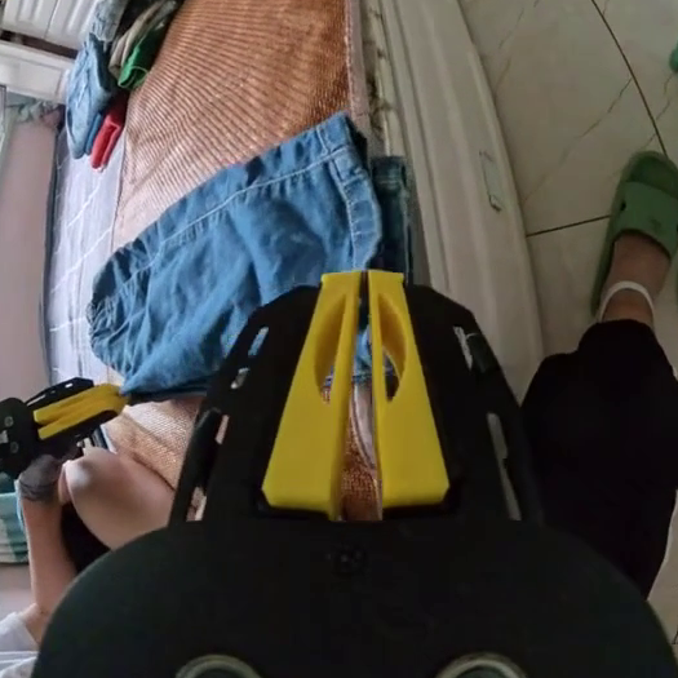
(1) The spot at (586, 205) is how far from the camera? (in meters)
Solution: 0.547 meters or so.
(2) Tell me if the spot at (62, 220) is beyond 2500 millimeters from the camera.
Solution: nope
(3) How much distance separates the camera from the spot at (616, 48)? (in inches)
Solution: The depth is 17.0 inches.
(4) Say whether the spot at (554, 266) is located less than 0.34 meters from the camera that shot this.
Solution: nope
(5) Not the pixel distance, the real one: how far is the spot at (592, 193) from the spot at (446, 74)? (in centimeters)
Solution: Approximately 37.4 centimeters.
